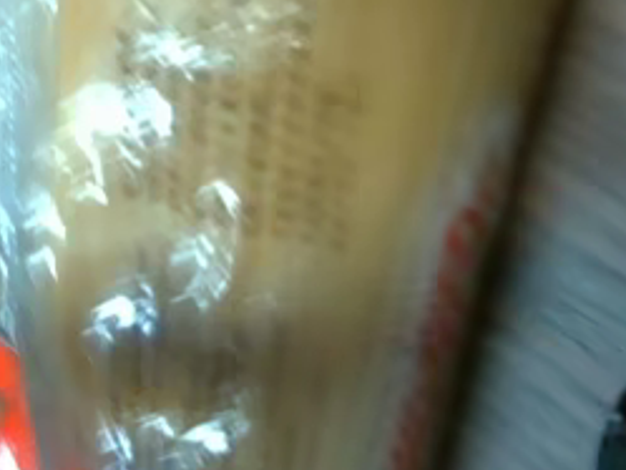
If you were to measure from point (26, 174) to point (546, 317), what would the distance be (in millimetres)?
62

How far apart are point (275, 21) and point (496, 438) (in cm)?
6.7

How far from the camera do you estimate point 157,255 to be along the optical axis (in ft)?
0.279

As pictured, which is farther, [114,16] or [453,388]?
[453,388]

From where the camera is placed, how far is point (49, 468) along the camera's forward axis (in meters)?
0.113

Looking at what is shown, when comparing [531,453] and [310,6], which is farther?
[531,453]

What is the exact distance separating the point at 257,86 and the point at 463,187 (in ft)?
0.076

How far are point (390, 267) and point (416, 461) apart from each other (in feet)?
0.110

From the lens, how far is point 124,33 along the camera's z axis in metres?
0.075

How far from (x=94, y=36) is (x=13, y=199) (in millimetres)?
27

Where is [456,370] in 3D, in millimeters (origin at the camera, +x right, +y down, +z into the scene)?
(18, 17, 109)

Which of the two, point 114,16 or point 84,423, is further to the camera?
point 84,423

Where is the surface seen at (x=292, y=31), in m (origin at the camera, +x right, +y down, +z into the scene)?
(-0.002, -0.018, 0.069)

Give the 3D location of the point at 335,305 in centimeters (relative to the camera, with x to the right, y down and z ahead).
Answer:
(0.2, 0.7, 8.4)

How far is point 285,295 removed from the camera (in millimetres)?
83

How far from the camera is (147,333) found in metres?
0.090

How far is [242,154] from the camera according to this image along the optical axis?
76 millimetres

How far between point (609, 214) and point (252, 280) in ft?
0.124

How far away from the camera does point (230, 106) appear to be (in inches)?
2.91

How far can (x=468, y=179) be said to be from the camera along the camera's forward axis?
0.265ft

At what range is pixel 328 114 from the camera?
73 mm
